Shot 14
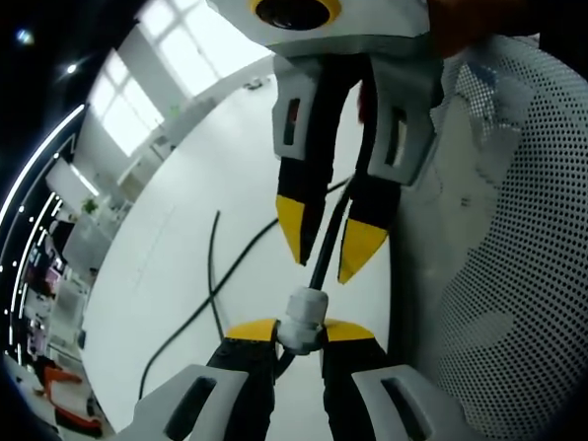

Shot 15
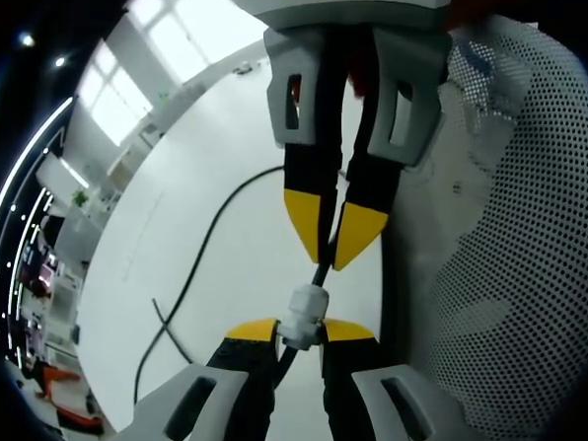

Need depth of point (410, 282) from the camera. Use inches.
7.2 inches

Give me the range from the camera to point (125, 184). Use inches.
85.8 inches

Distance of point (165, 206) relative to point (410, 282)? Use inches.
22.2 inches

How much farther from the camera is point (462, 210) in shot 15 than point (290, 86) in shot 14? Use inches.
3.5 inches

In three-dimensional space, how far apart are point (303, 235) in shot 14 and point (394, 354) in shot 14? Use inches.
6.3 inches

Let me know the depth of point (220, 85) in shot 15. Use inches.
51.9 inches

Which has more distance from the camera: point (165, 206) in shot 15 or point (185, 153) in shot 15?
point (185, 153) in shot 15

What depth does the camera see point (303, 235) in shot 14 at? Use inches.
4.9 inches

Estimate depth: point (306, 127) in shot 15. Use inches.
3.6 inches

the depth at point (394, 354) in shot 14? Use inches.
6.3 inches

